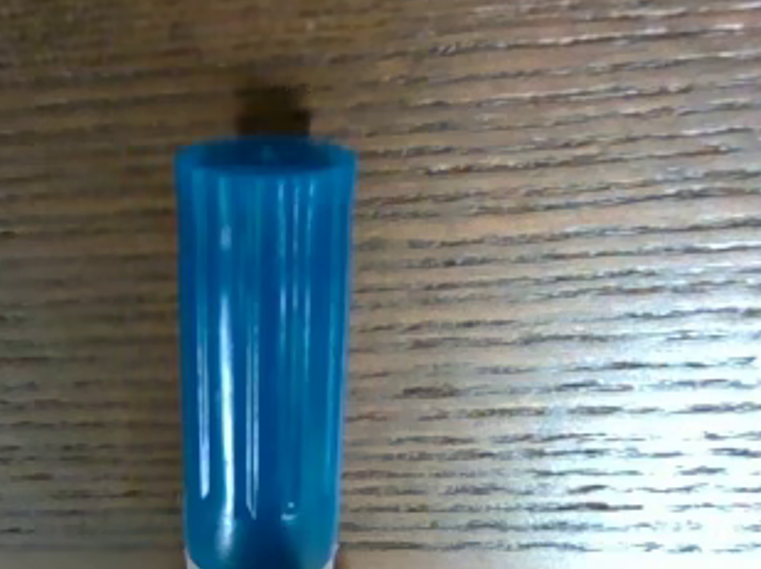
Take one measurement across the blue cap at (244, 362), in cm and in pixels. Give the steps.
Real size ≈ 1.4 cm
Edges: (183, 362), (343, 362)
Size in pixels = 343 - 183 = 160 px
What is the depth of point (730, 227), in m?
0.073
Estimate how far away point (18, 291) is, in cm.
7.9
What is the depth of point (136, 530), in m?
0.092
